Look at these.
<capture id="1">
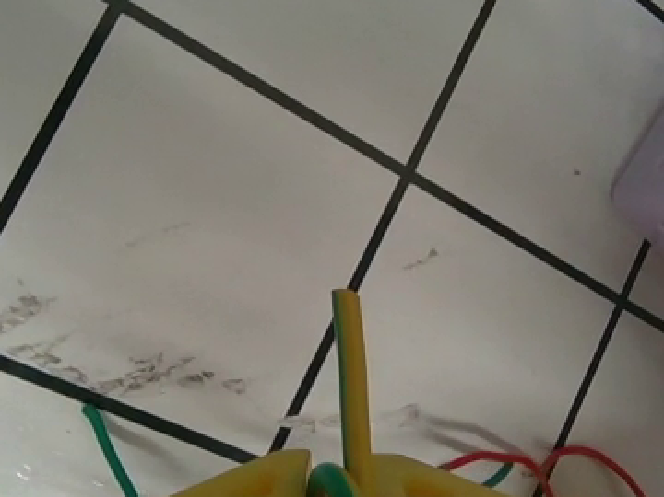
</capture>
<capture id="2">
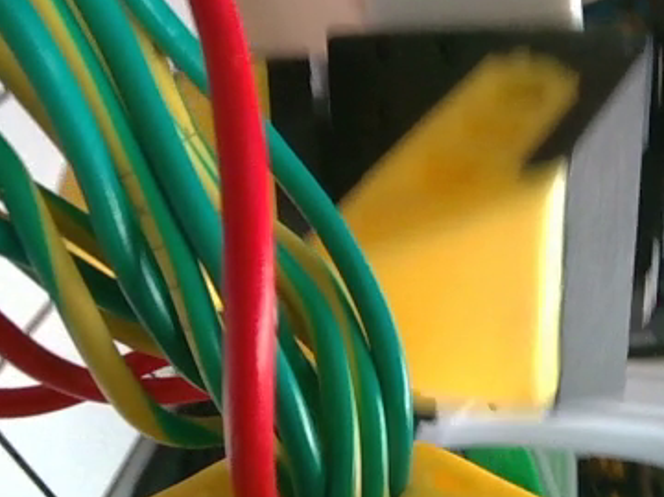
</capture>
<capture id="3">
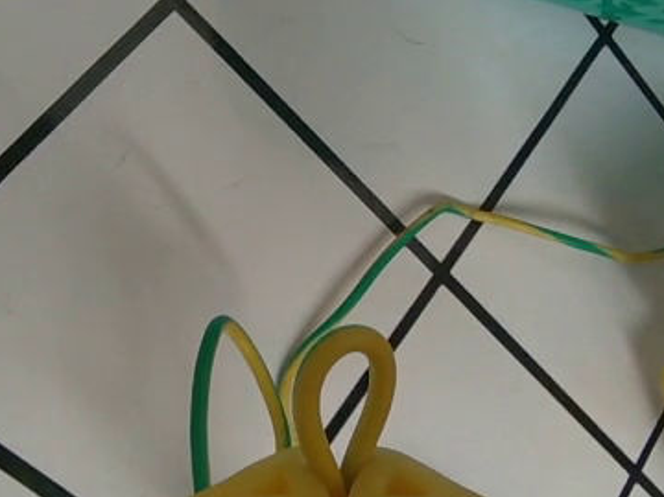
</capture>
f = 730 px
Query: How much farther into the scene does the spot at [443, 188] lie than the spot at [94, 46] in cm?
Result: around 4.2 centimeters
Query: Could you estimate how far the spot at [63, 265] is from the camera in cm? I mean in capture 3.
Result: around 15.7 centimeters
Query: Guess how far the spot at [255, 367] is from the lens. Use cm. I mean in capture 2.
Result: around 6.2 centimeters
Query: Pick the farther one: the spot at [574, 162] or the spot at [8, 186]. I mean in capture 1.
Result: the spot at [574, 162]
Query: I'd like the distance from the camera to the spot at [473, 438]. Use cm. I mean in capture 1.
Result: around 24.9 centimeters
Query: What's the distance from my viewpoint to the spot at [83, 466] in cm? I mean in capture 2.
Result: around 39.1 centimeters
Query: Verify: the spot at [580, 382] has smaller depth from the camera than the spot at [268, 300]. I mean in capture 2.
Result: no
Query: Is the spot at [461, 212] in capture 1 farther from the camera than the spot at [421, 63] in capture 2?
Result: yes
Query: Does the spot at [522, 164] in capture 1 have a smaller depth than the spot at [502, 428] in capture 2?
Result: yes
